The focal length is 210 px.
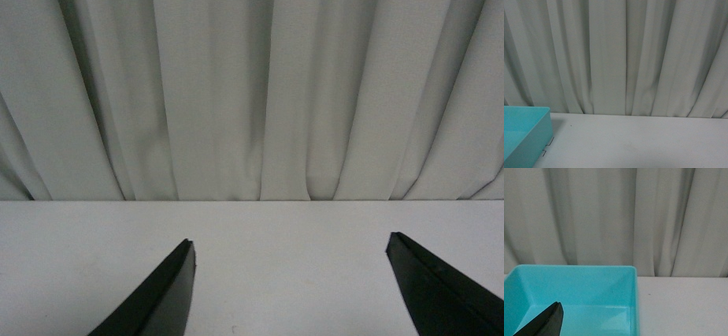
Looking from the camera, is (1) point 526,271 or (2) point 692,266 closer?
(1) point 526,271

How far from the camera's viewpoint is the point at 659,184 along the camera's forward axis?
0.426m

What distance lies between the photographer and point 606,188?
0.438m

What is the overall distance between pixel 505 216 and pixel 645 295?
369 millimetres

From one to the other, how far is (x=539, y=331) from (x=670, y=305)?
41.5cm

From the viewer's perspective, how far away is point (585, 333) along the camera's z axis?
0.390 metres

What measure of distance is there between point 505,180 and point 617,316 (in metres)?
0.365

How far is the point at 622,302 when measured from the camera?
1.461ft

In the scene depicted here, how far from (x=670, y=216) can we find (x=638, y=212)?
76 mm

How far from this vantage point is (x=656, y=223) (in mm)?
470

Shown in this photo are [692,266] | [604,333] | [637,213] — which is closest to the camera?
[604,333]

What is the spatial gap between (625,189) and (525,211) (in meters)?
0.224

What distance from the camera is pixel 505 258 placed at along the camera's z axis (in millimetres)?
531

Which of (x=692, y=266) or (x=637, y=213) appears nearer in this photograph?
(x=637, y=213)

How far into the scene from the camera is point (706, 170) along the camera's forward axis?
0.401m

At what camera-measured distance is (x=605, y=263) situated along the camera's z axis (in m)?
0.537

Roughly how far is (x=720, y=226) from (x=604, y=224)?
10.33 inches

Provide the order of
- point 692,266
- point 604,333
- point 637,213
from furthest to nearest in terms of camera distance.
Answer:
1. point 692,266
2. point 637,213
3. point 604,333

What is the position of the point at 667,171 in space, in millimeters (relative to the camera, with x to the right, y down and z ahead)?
(102, -159, 413)

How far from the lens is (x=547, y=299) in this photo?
0.453 m

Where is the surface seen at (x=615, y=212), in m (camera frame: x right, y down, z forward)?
(-0.001, -0.088, 0.465)

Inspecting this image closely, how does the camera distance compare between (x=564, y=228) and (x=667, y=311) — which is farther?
(x=564, y=228)

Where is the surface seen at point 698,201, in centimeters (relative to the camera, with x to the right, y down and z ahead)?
(17.4, -10.6, 43.3)
